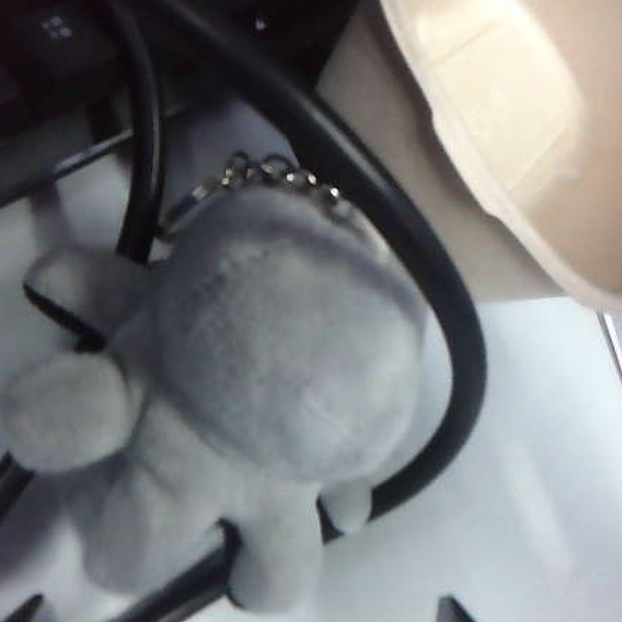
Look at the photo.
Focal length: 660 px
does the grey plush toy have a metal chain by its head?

yes, it does

For alignment with the point at (267, 370), what lateral step should the arm take (meters)? Number only. Use signs: + is left.

-0.003

From this vantage point, how far off is the point at (267, 370) (meters)? Number only.

0.106

The point at (614, 210): nearer than 0.08 m to the end effector's fingertips? (yes/no)

no

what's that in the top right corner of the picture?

it's a beige open container that's partly cut off by the edge.

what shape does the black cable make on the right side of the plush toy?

it bends around in a big rounded curve.

